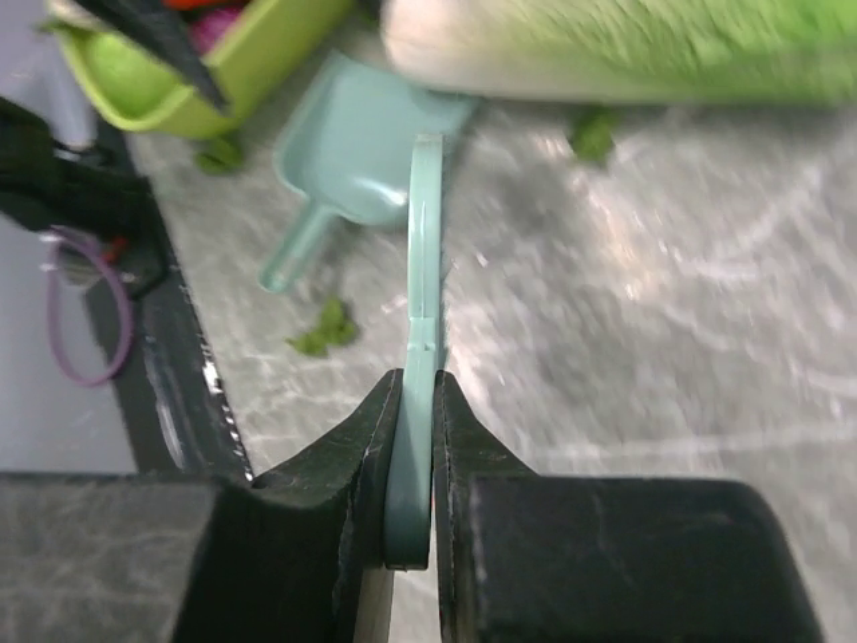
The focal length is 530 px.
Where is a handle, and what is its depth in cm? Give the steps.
Location: (284, 268)
Opposite edges: (268, 291), (326, 205)
Size in pixels = √((326 − 268)² + (291 − 205)²) = 104 px
True size ≈ 8.9 cm
Distance = focal length × true size / size in pixels = 530 × 8.9 / 104 = 45.4 cm
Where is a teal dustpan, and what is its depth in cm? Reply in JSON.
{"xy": [343, 150], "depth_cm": 44.5}
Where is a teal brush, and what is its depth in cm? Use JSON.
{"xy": [426, 342], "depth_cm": 14.8}
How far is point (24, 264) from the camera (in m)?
0.596
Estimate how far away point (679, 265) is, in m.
0.332
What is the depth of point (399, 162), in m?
0.423
